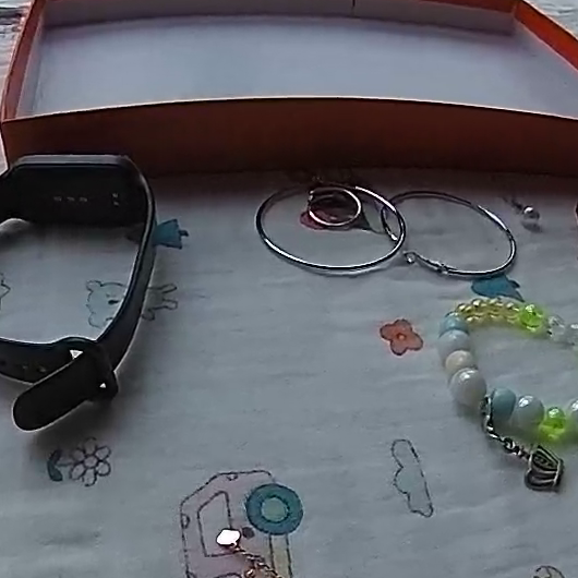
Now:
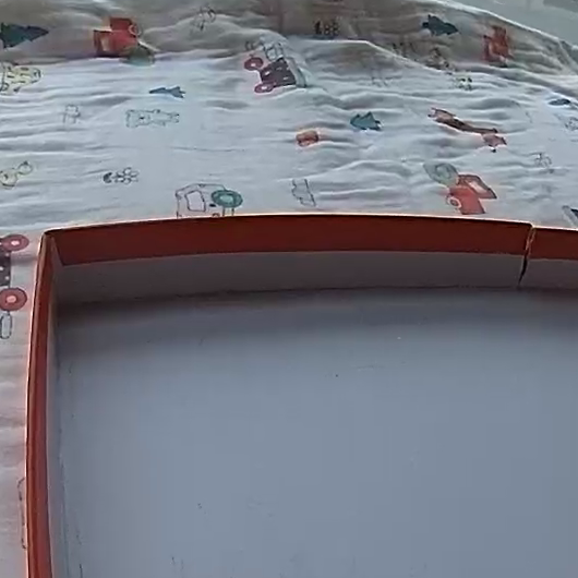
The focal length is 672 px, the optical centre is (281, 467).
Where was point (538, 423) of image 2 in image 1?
[341, 55]
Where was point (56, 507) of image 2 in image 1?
[33, 72]
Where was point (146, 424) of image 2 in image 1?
[91, 54]
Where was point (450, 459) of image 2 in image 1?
[272, 60]
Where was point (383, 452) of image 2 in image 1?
[229, 57]
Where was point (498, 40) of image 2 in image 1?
out of view
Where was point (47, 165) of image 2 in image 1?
out of view
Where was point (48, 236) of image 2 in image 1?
out of view
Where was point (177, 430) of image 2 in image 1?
[108, 54]
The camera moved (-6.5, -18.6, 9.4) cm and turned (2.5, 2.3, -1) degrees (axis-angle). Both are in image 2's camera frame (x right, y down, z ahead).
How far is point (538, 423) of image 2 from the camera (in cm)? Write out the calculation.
Match in image 1: (341, 55)
Lens distortion: too large to triangulate
Estimated depth ≈ 21.7 cm
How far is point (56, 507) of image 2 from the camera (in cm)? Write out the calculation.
Match in image 1: (33, 72)
Lens distortion: too large to triangulate
Estimated depth ≈ 16.7 cm
